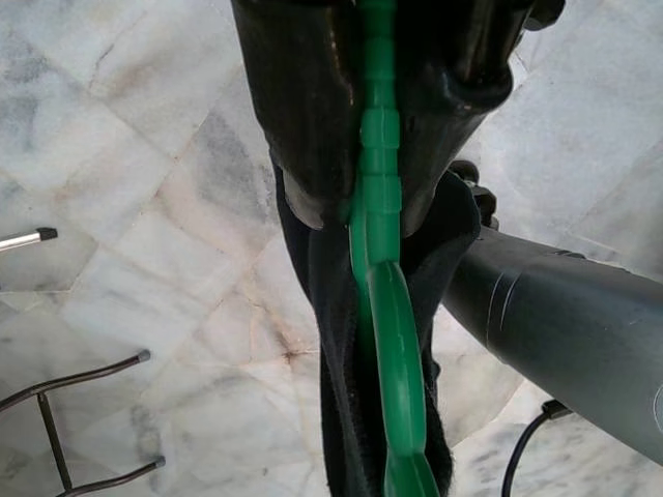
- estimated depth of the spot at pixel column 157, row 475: 1.198 m
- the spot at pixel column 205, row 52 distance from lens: 0.686 m
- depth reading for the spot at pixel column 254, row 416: 1.069 m
